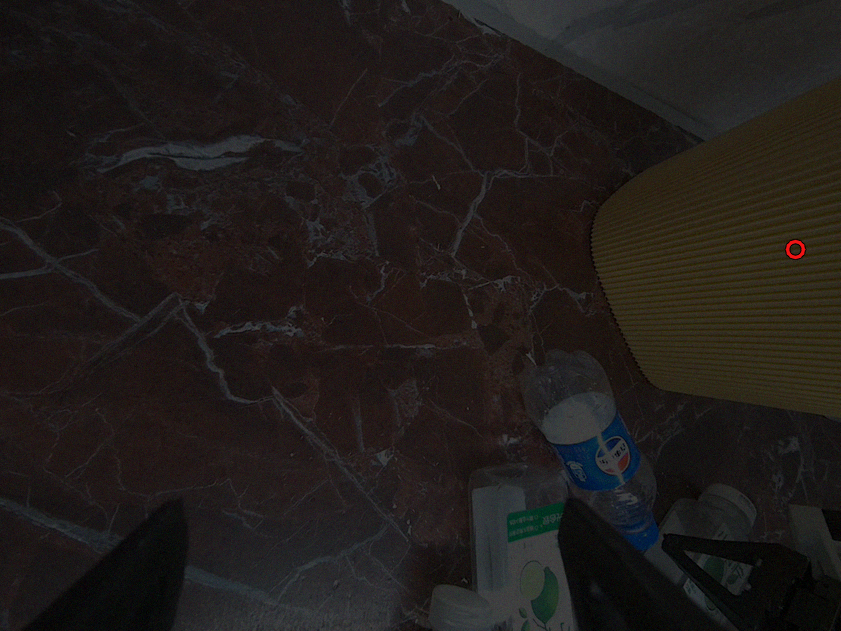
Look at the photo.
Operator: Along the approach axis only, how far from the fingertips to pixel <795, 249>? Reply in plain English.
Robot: Pixel <795, 249> lies ahead of the gripper tips, along the gripper axis, by 17.4 cm.
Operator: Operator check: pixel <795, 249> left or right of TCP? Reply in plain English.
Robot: For alignment with pixel <795, 249>, the direction of travel is right.
